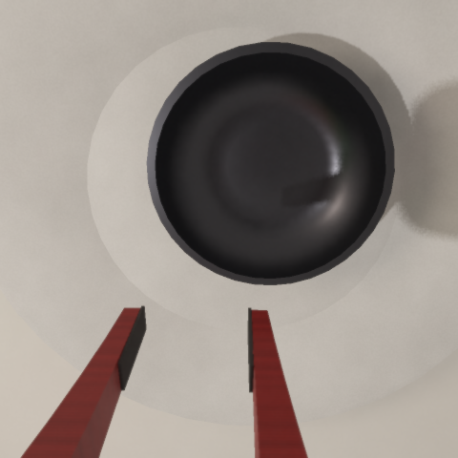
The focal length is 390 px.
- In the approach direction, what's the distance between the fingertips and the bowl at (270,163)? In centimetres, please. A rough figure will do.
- Still 7 cm.
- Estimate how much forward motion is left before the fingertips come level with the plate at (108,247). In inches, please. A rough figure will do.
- 3 in in the pointing direction.
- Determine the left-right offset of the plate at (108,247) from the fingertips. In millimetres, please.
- Should be 48 mm to the left.
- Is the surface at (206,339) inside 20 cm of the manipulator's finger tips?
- yes
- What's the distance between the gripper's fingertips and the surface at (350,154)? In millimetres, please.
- Around 86 mm, I'd say.
